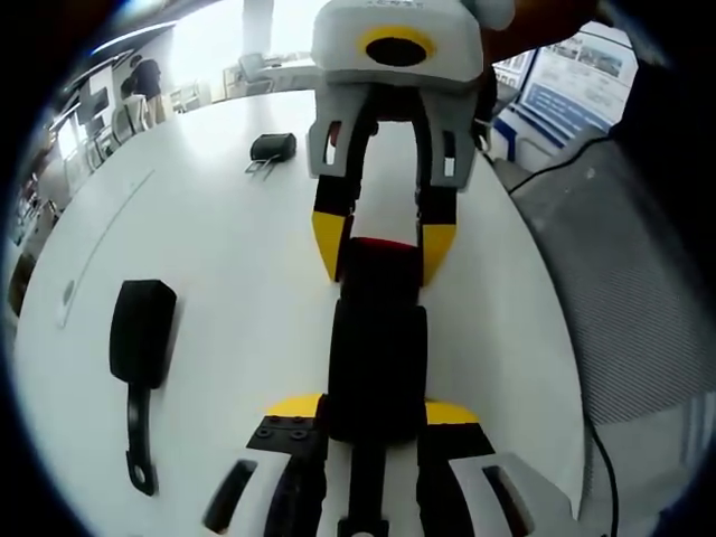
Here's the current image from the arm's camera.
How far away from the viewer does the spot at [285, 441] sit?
Around 6.5 centimeters
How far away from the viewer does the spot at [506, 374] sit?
Around 13.2 centimeters
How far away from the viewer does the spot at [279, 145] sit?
Around 22.2 centimeters
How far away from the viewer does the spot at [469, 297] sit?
Around 16.1 centimeters
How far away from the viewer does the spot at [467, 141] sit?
Around 10.7 centimeters
